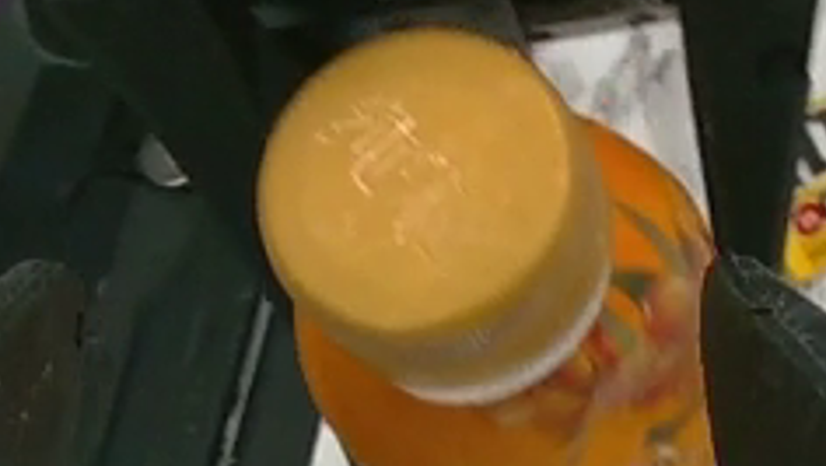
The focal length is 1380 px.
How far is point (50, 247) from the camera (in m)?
0.554
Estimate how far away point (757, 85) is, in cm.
20.7
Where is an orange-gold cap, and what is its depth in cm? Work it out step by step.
Pixel: (428, 194)
Edges: (310, 81), (570, 341)
Size in pixels = √((570 - 310)² + (341 - 81)²) = 368 px
True size ≈ 4.3 cm
Depth = focal length · true size / size in pixels = 1380 · 4.3 / 368 = 16.1 cm
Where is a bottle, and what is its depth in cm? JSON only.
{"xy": [491, 264], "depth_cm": 14.8}
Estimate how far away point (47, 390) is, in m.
0.134
